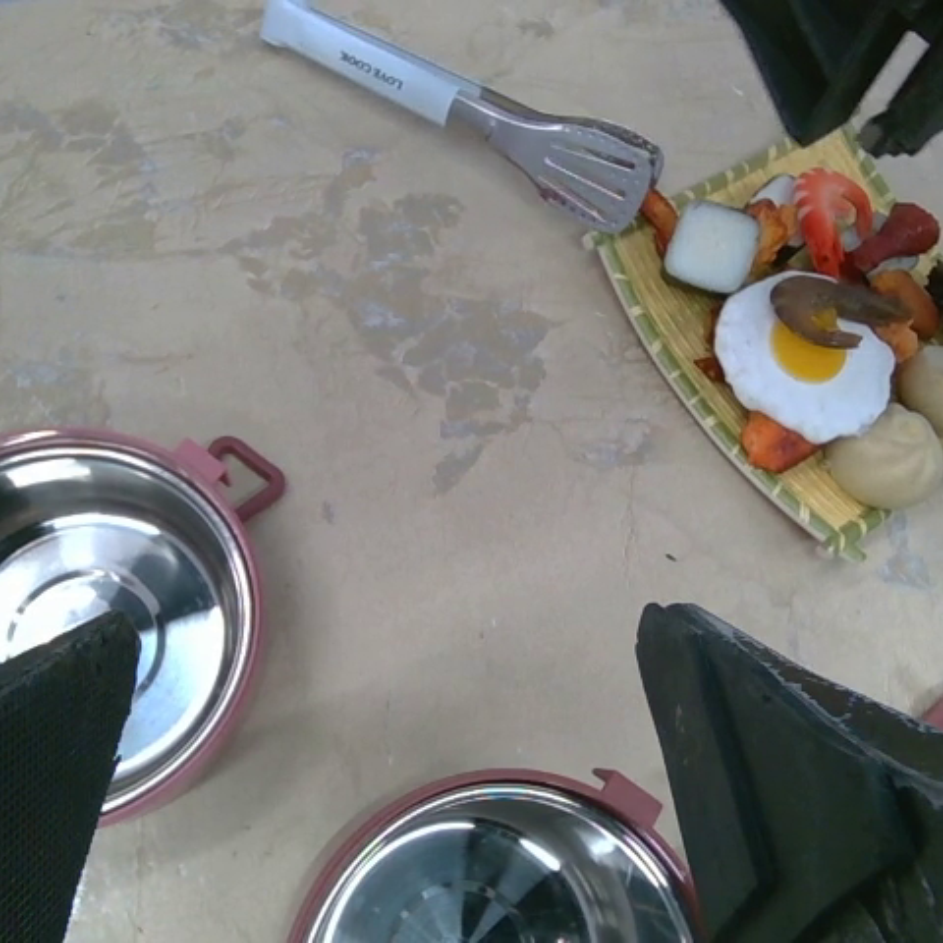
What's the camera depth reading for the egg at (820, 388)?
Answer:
about 41 cm
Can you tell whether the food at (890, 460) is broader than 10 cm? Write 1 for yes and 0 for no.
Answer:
0
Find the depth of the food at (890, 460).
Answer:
about 41 cm
